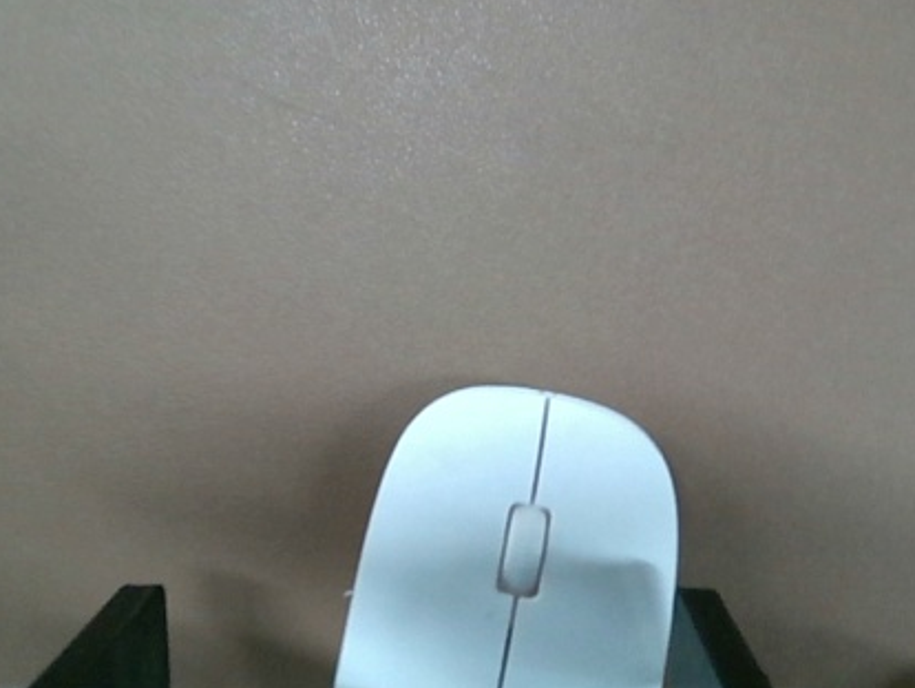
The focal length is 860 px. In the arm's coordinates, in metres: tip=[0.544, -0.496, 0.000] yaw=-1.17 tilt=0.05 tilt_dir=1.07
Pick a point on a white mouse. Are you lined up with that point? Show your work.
White mouse: at (516, 609)
Going straight down, the gripper lands at: (421, 608)
Gap right in the picture ~ 0.018 m
Gap up in the picture ~ 0.004 m
Picture right, in the arm's axes = (cos(yaw), sin(yaw)) = (cos(-1.17), sin(-1.17)) = (0.390, -0.921)
Picture up, in the arm's axes = (-sin(yaw), cos(yaw)) = (0.921, 0.390)
Move = gap right * picture right + gap up * picture up = 0.018 * (0.390, -0.921) + 0.004 * (0.921, 0.390) = (0.011, -0.015) m
New position = tip + move = (0.544, -0.496) + (0.011, -0.015) = (0.555, -0.511) m
Length of the move = sqrt(0.011**2 + (-0.015)**2) = 0.019 m
Lined up (within 0.02 m)? 0.019 < 0.02, so yes
